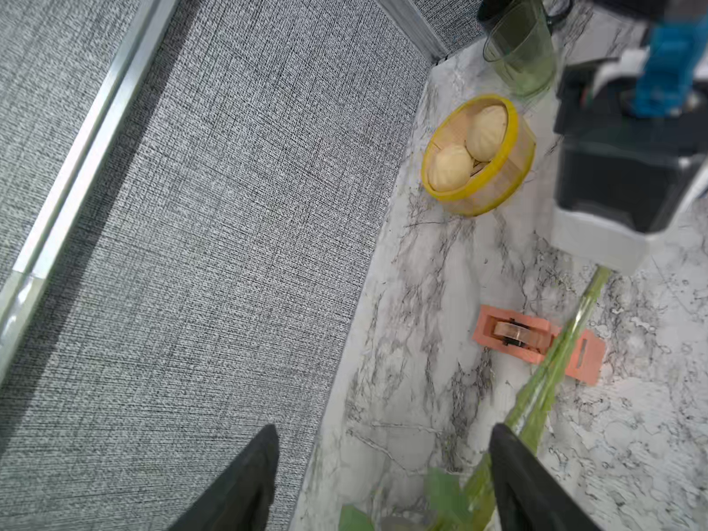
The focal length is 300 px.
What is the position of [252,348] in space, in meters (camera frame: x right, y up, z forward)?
(-0.184, -0.144, 0.566)

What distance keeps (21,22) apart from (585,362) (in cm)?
71.2

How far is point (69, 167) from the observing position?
15.80 inches

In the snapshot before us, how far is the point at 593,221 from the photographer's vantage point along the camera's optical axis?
0.08 m

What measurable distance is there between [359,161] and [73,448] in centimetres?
64.4

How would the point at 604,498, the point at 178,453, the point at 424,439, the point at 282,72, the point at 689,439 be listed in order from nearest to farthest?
the point at 689,439, the point at 604,498, the point at 424,439, the point at 178,453, the point at 282,72

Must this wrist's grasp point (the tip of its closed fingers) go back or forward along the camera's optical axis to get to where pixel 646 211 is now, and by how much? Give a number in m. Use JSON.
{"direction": "back", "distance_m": 0.021}

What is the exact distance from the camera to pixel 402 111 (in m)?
0.70

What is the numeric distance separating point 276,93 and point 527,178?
0.45 meters

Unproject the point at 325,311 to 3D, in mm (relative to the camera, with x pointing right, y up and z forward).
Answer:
(-55, -92, 633)

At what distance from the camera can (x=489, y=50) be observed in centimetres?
43.5

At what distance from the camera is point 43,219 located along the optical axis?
0.39 metres

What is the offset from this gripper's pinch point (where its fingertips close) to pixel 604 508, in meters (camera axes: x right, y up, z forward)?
(0.212, -0.147, 0.145)

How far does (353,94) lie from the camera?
2.079 feet

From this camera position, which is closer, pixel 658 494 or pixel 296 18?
pixel 658 494

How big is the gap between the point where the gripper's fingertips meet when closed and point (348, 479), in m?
0.47

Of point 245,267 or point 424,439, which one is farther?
point 245,267

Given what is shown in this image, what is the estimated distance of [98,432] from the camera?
0.46 metres

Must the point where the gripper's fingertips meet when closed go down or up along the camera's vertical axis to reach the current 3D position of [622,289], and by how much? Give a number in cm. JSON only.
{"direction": "up", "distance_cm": 3.0}

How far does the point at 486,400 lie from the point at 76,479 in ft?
1.90

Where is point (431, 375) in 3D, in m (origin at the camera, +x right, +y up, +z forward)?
(0.113, -0.148, 0.419)

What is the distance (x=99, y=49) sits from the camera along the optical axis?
1.409ft

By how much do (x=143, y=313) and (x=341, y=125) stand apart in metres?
0.47

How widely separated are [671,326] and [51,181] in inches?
27.55

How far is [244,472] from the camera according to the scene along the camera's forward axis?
0.254 feet

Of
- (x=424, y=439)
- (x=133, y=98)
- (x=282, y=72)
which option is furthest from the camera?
(x=282, y=72)

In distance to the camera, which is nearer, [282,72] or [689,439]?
[689,439]
